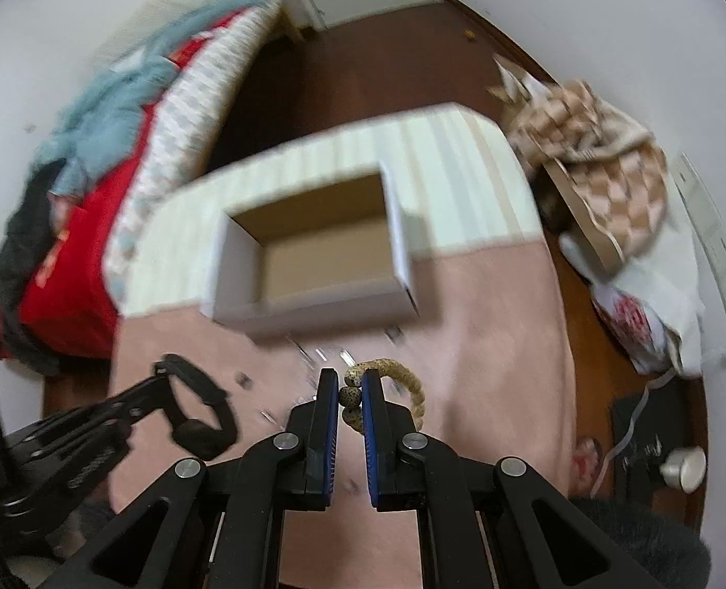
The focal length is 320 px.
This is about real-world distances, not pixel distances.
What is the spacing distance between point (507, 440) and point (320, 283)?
9.12 inches

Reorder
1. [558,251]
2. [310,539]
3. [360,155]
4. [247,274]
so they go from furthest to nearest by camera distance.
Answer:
[558,251] > [360,155] > [247,274] > [310,539]

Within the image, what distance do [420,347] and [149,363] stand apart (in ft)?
1.17

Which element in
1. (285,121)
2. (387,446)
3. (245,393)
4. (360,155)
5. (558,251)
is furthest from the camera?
(285,121)

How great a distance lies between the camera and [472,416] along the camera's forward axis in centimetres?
23.8

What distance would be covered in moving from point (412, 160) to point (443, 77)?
1.09m

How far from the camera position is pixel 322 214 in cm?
33.7

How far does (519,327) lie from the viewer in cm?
25.3

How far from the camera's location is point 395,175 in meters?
0.35

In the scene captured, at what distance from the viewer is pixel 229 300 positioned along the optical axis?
0.30 meters

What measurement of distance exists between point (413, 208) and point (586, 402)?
1.943ft

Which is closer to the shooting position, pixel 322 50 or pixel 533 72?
pixel 533 72

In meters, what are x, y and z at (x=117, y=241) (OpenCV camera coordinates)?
(-0.449, -0.100, 0.457)

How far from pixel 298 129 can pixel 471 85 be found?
737 millimetres

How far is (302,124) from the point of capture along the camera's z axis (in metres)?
1.20

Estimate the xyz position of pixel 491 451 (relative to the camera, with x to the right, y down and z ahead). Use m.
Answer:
(0.105, 0.127, 0.222)

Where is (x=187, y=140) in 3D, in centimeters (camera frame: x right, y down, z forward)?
(-39.8, -35.6, 59.2)

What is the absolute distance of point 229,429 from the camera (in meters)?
0.16

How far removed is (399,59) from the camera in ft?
4.02

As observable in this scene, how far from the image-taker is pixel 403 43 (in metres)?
1.29

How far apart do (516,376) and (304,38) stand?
2.42 metres

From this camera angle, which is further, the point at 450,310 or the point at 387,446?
the point at 450,310

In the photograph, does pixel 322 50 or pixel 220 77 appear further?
pixel 322 50
